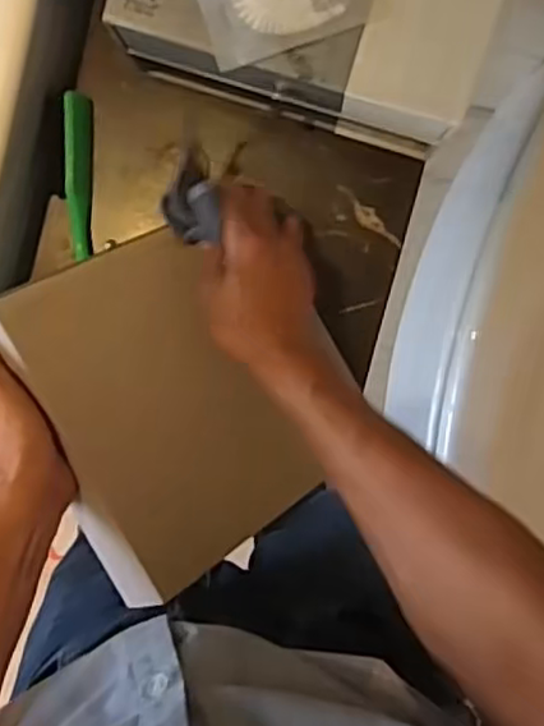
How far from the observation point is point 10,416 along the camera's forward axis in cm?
48.5

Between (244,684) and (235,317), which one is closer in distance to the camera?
(244,684)

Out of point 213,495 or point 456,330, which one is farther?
point 456,330

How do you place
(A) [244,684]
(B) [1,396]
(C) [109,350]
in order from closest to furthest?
(A) [244,684]
(B) [1,396]
(C) [109,350]

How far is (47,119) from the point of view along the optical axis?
67.6 cm

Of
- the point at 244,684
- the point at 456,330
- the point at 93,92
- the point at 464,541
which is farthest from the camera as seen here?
the point at 456,330

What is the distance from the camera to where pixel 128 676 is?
0.399 meters

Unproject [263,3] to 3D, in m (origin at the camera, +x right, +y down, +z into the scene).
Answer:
(-0.006, -0.235, 0.546)

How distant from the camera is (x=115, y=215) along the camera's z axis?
2.387ft

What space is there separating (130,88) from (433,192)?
2.546ft

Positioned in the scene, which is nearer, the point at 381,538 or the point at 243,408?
the point at 381,538

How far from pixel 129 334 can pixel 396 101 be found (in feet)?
0.773

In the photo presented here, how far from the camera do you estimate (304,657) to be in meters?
0.416

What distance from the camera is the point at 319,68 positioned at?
0.556 meters

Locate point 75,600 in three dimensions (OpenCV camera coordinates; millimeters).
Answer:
(-154, 186, 635)

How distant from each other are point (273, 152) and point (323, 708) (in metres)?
0.490

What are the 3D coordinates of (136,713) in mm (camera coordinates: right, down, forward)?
(-62, 160, 368)

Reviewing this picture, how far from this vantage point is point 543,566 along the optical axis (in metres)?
0.418

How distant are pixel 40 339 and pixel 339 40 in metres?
0.277

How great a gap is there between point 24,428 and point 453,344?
55.0 cm

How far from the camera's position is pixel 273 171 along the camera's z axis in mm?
729

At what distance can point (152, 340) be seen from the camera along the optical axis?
0.545m

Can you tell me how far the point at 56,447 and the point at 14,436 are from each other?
3.3cm
